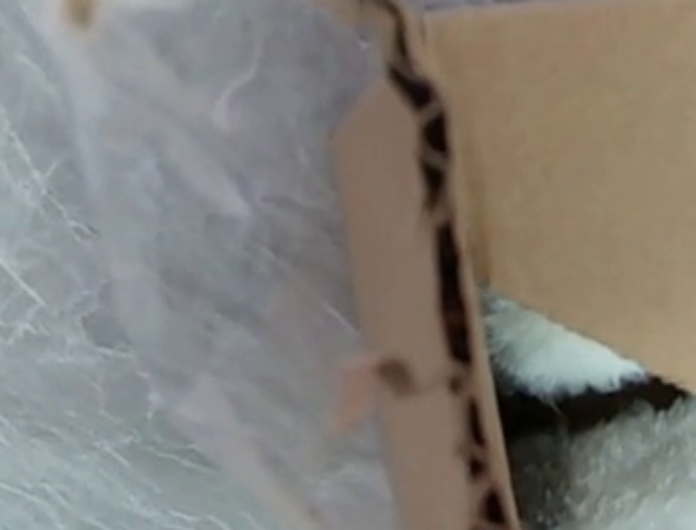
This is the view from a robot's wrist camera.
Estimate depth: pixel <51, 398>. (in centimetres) Roughly 27.8 cm
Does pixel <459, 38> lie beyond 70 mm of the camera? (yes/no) Yes
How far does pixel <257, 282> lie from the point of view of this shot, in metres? Roughly 0.284 m
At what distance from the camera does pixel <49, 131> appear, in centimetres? Roughly 27.5 cm
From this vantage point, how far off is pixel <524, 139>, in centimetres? Roughly 12.5 cm
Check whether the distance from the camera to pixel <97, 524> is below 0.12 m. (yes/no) No
